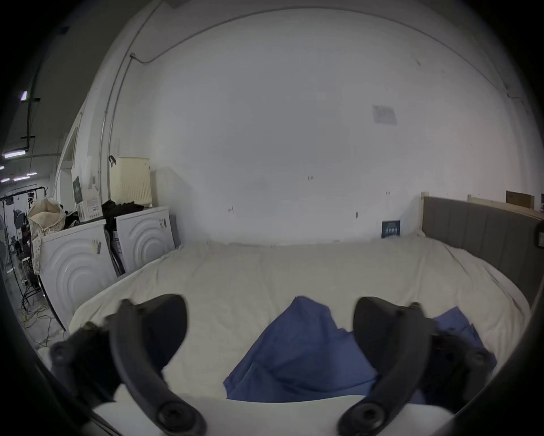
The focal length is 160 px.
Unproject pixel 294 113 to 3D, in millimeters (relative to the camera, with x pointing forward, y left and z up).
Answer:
(1042, -168, 790)

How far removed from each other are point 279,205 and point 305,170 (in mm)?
320

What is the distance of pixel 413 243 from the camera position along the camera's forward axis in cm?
79.3

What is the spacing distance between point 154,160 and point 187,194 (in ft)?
2.059

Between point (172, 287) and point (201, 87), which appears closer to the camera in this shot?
point (172, 287)

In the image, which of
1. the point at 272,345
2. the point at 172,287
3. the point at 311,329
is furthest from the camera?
the point at 172,287

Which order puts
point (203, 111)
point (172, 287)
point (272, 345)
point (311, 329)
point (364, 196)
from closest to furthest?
1. point (272, 345)
2. point (311, 329)
3. point (172, 287)
4. point (364, 196)
5. point (203, 111)

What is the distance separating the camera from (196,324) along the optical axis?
39.2cm

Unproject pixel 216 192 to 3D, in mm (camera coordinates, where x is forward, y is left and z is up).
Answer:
(1275, 466, 223)

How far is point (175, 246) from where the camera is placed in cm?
147.3

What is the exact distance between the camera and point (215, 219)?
1321mm

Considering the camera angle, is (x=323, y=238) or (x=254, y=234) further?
(x=254, y=234)

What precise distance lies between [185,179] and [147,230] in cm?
56.9

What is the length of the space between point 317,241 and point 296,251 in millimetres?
290

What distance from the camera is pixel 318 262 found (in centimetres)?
79.1

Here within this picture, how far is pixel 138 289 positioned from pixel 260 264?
62.6cm

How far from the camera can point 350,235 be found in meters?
1.126

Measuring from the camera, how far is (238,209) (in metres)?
1.261

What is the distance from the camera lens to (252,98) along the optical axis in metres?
1.068

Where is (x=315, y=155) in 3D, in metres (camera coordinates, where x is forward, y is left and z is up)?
(1.079, -0.310, 0.456)

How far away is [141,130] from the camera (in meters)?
1.341

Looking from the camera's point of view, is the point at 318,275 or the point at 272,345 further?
the point at 318,275

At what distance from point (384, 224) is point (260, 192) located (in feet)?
3.250
